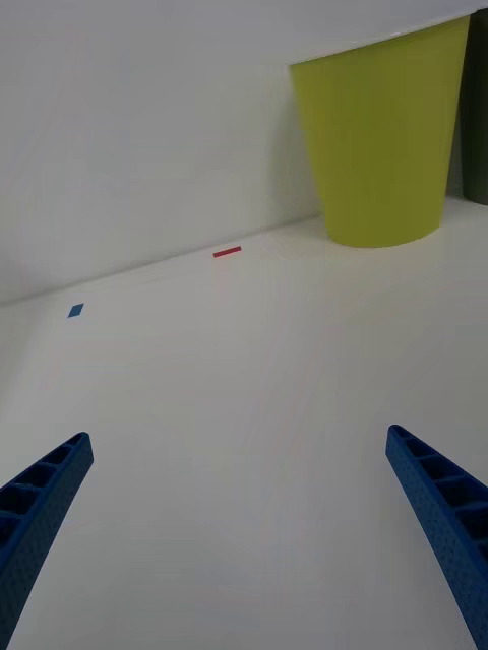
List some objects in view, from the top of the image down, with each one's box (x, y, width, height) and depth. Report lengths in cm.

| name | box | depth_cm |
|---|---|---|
| yellow-green cup | [291, 17, 178, 230] | 43.0 |
| blue paper piece | [68, 304, 16, 14] | 58.3 |

